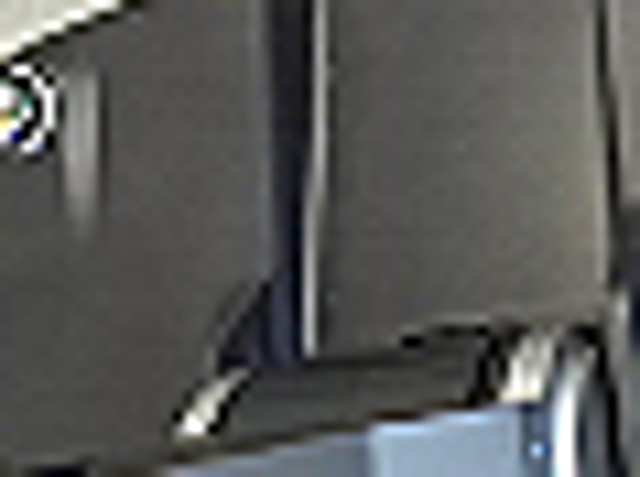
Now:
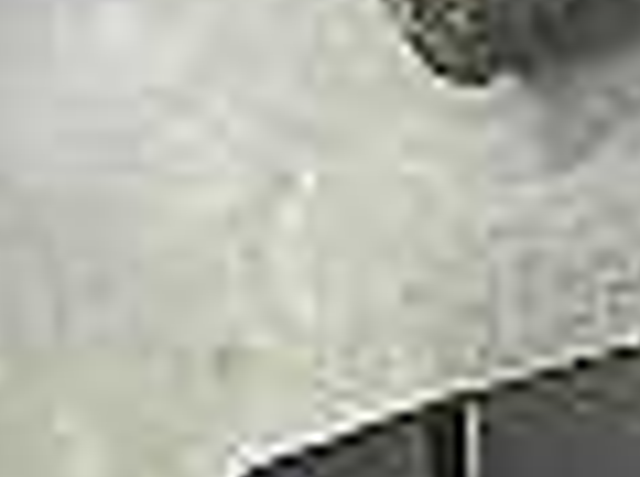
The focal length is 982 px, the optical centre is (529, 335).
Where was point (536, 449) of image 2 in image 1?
[399, 16]
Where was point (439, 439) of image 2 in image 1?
out of view
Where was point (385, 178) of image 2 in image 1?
out of view
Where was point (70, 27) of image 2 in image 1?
out of view
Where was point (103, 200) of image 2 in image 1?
out of view
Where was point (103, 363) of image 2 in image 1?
out of view
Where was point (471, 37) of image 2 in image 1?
out of view
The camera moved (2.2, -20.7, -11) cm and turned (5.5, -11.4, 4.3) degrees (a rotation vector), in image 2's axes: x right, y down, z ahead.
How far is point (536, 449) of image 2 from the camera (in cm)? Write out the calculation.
In image 1: (399, 16)
Lens distortion: small
Corrected for the turn = (399, 16) rotated by (-5.5, 11.4, -4.3) degrees = (577, 123)
Disparity in y = 123 − 449 = -326 px
Pixels from centre = 123 − 335 = -212 px
Depth = (focal length × move down − pixels from centre × move ahead) ÷ disparity = (982 × (-20.7) − (-212) × (-11)) ÷ (-326) = (-20327.4 − 2332) ÷ (-326) = -22659.4 ÷ (-326) = 69.5 cm
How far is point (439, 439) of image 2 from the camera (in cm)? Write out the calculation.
In image 1: out of view, so can't triangulate
Depth by eye ≈ 69.6 cm
